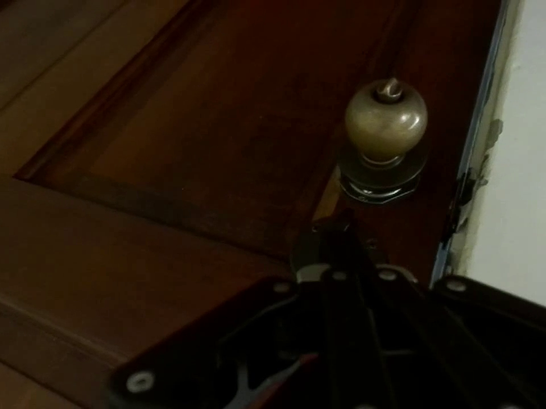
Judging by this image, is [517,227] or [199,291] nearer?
[517,227]

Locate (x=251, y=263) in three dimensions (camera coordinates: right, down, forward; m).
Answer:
(-0.015, 0.042, 0.291)

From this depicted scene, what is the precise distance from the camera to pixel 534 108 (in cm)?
29.6

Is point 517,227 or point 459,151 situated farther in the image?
point 459,151

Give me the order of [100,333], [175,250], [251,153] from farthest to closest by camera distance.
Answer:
[251,153] → [175,250] → [100,333]

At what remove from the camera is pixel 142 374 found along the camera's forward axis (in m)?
0.09

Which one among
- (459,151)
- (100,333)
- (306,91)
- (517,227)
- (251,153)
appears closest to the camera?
(517,227)

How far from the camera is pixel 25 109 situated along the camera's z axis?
0.47 meters

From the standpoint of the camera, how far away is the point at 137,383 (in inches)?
3.31

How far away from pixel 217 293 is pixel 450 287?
7.33 inches

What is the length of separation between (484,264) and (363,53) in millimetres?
295

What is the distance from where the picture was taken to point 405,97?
0.863 ft

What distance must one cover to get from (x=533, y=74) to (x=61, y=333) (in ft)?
1.29

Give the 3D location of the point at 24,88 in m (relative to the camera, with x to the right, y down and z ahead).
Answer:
(-0.303, -0.141, 0.505)

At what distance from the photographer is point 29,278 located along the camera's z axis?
1.026ft

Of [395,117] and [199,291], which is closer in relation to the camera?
[395,117]

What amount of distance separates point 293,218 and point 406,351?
0.764 feet

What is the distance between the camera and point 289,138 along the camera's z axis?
389 millimetres

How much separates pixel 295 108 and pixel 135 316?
0.811ft

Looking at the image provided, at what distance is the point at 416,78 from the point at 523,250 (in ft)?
0.74

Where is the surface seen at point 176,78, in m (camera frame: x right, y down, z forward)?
(-0.112, -0.147, 0.485)

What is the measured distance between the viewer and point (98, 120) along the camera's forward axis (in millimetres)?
457

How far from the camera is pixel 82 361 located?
281 mm
